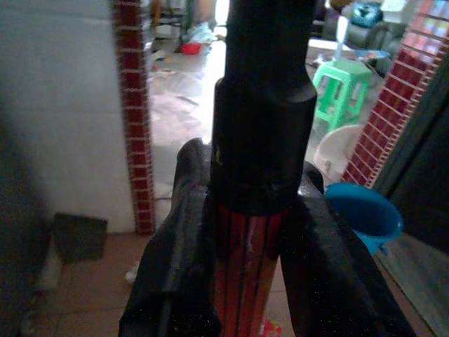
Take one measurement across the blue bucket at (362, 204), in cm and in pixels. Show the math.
True size ~ 25.0 cm
Edges: (344, 182), (391, 240)
Apparent size = sqrt((391 - 344)**2 + (240 - 182)**2) = 75 px
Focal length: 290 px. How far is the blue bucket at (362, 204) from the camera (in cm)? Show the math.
Depth = focal length * true size / apparent size = 290 * 25.0 / 75 = 96.7 cm
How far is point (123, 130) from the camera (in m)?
0.79
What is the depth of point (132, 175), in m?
0.87
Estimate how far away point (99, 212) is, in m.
0.94
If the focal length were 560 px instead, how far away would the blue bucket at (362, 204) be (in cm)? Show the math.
Depth = focal length * true size / apparent size = 560 * 25.0 / 75 = 186.7 cm
